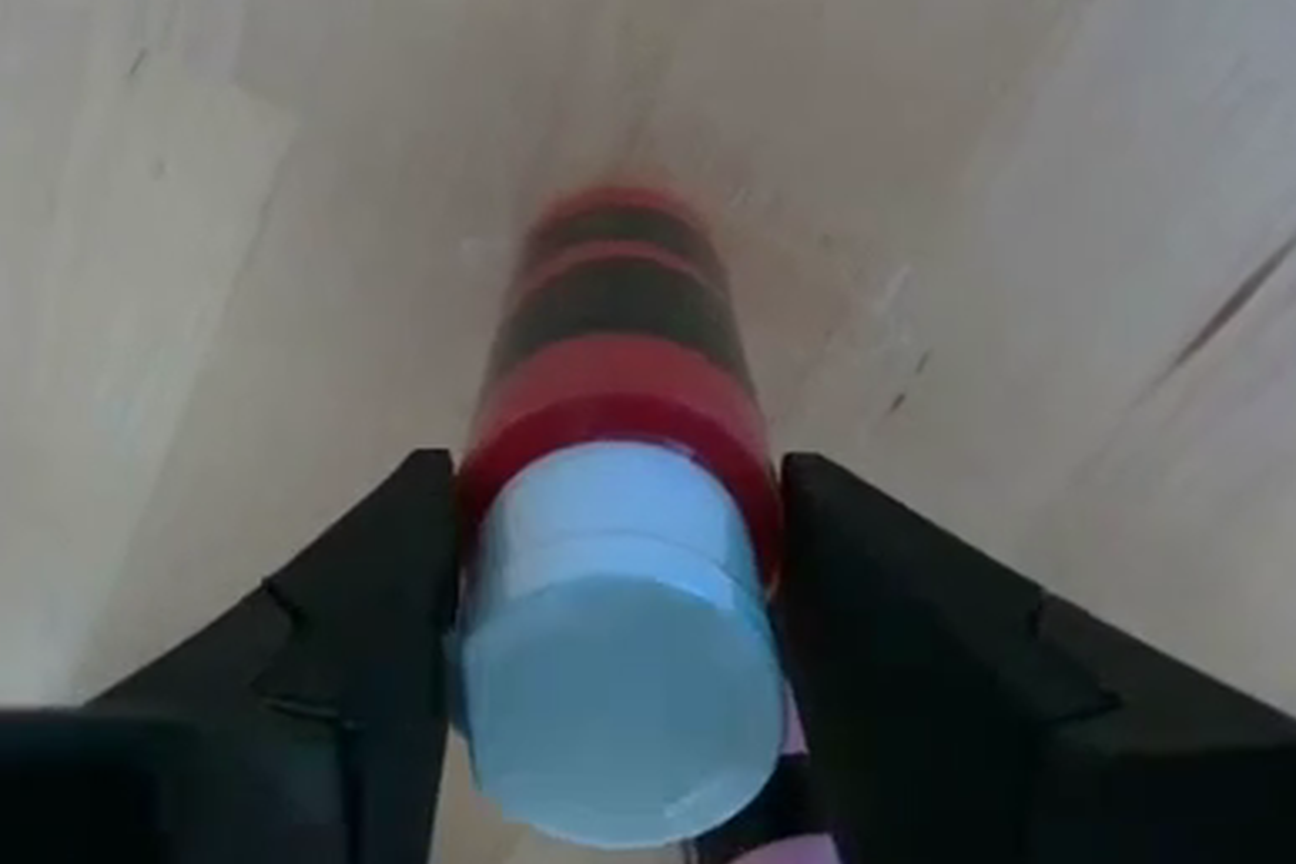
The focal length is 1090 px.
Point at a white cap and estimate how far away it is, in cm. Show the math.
Pixel: (624, 688)
Edge pixels: (463, 644), (771, 644)
Apparent size = 771 - 463 = 308 px
Physical size: about 2.3 cm
Depth = focal length * physical size / apparent size = 1090 * 2.3 / 308 = 8.1 cm
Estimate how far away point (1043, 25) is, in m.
0.16
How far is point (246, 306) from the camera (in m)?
0.18
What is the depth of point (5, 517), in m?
0.20
